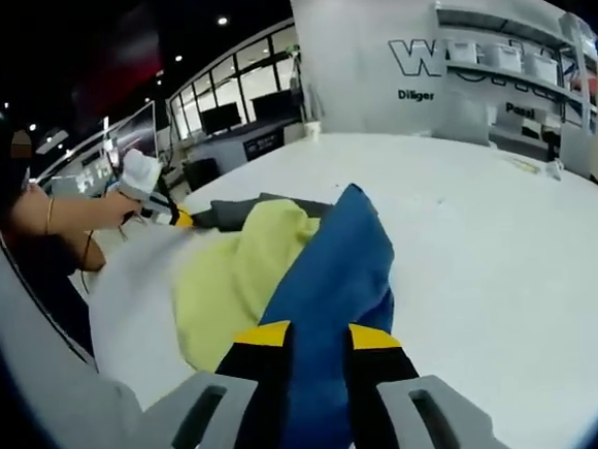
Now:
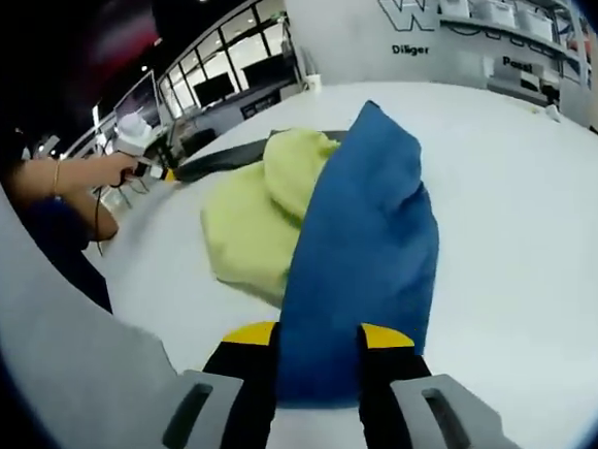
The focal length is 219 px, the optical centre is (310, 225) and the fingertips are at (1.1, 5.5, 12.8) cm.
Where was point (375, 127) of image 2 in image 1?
[352, 218]
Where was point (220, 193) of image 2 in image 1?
[196, 267]
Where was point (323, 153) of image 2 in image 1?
[300, 237]
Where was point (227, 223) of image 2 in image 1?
[196, 307]
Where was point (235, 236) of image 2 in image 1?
[200, 325]
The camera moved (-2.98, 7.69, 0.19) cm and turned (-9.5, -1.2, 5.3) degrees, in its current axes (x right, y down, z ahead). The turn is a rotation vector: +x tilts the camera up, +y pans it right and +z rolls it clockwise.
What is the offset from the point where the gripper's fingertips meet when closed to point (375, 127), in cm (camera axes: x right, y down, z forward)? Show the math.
In image 1: (352, 218)
Lens distortion: too large to triangulate
Depth by eye ≈ 24.3 cm
Right of the camera ≈ 8.1 cm
Down from the camera ≈ -12.1 cm
From the fingertips = (right, down, depth) - fingertips = (8.1, -12.1, 24.3) - (1.1, 5.5, 12.8) = (7.0, -17.6, 11.5) cm
Would the fingertips close on that exact spot? no
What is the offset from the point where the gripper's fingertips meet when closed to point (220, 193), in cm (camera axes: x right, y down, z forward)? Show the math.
In image 1: (196, 267)
Lens distortion: too large to triangulate
Depth by eye ≈ 29.2 cm
Right of the camera ≈ -12.9 cm
Down from the camera ≈ -4.6 cm
From the fingertips = (right, down, depth) - fingertips = (-12.9, -4.6, 29.2) - (1.1, 5.5, 12.8) = (-14.0, -10.1, 16.4) cm
Would the fingertips close on that exact spot? no
